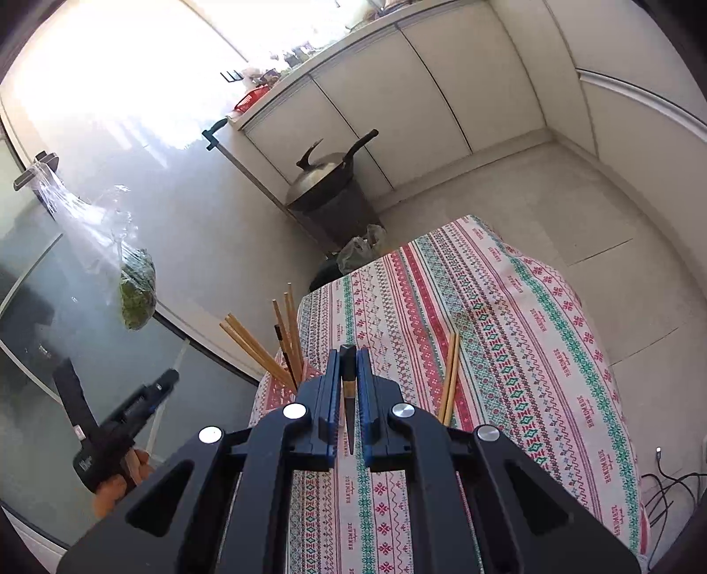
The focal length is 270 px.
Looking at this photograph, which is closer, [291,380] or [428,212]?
[291,380]

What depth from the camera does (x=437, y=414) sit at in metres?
0.307

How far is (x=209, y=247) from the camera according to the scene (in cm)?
73.5

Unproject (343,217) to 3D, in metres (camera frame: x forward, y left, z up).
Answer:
(1.007, 0.020, 0.284)

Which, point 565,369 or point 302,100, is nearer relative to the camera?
point 565,369

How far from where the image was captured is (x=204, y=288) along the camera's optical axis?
679 millimetres

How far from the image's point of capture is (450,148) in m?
0.989

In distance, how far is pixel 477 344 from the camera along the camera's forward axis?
33.6 centimetres

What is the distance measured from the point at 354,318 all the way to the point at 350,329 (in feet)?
0.084

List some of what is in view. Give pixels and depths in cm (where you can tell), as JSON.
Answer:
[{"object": "standing chopsticks", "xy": [261, 354], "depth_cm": 38.7}, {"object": "tan band", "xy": [348, 384]}]

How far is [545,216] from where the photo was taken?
68.0 cm

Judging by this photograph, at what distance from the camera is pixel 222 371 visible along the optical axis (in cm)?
54.8

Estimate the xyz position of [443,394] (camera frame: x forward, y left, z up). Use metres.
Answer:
(0.314, -0.120, -0.130)

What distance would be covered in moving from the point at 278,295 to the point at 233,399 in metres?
0.457

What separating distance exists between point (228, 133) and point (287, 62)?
748mm

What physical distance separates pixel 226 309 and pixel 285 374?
1.414ft

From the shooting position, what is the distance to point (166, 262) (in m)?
0.590

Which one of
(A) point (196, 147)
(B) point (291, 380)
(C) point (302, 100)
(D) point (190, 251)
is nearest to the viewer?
(B) point (291, 380)
